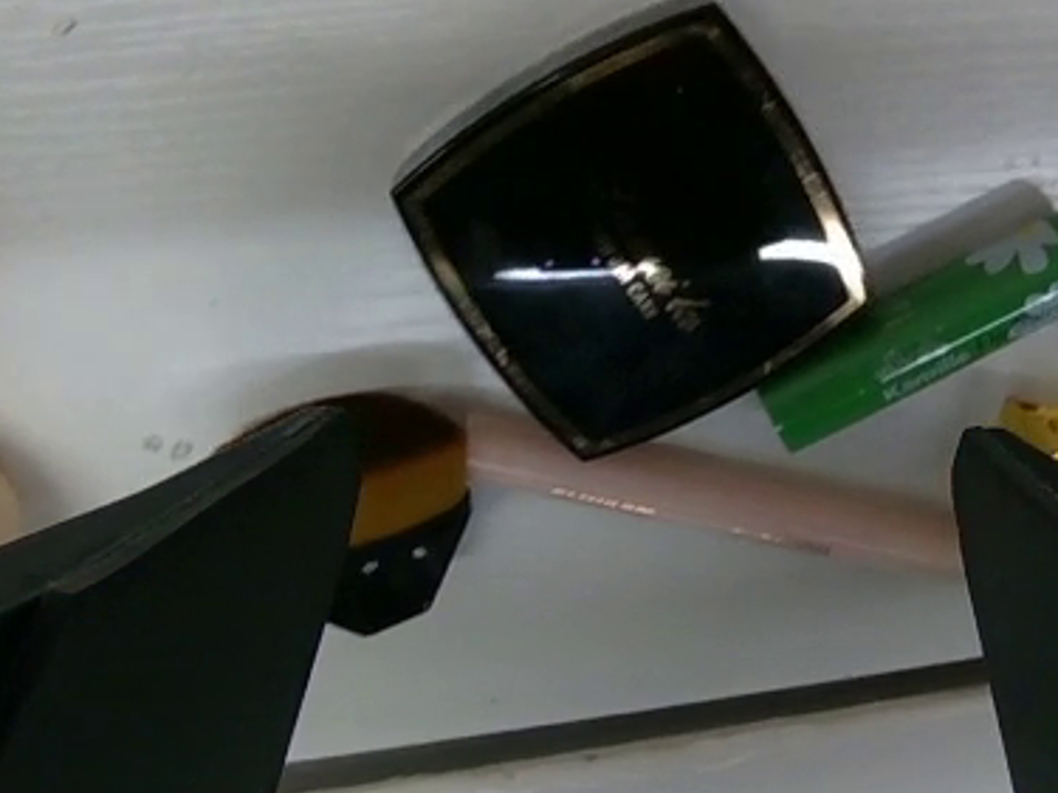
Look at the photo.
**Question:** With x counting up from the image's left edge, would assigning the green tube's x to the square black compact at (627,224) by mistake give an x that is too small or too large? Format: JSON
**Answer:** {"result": "too large"}

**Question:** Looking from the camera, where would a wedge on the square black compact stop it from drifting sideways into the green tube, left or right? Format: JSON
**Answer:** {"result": "right"}

